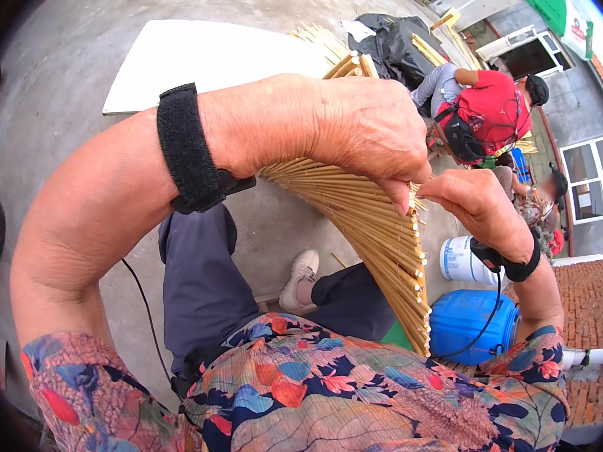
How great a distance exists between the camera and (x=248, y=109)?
103 mm

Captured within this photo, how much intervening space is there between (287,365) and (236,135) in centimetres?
21.7

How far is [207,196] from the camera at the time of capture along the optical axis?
115 millimetres

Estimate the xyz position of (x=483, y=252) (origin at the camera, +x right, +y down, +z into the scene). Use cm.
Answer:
(23.1, 3.4, 22.8)

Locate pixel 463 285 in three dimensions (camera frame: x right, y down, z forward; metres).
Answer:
(1.152, 0.433, 1.326)

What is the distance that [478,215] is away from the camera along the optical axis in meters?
0.165

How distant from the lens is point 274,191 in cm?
82.9

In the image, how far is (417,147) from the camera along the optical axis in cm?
13.0

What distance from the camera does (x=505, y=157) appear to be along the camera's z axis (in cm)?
123.0

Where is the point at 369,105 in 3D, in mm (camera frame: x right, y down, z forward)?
(41, -74, 124)

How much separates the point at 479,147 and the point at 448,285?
86.7 cm

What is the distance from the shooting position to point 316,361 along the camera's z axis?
0.741ft

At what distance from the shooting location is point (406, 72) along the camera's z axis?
1116 millimetres

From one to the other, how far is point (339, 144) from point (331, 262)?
79.1cm

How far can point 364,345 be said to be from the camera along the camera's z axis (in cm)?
27.0

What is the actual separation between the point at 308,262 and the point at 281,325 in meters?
0.445

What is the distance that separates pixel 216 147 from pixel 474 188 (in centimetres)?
20.0

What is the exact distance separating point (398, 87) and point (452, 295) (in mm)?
1297
